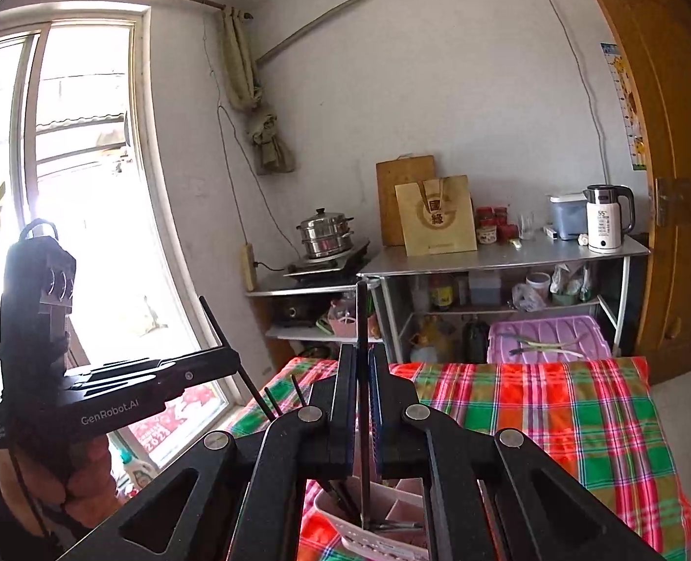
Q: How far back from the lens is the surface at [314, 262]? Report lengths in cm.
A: 139.0 cm.
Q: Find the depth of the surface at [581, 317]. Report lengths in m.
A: 1.093 m.
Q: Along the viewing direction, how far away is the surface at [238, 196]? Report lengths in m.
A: 1.474 m.
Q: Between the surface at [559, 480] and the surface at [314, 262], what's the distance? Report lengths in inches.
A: 53.7 in.
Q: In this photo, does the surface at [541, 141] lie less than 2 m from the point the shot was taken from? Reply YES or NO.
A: YES.
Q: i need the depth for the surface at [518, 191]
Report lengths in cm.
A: 123.0 cm.
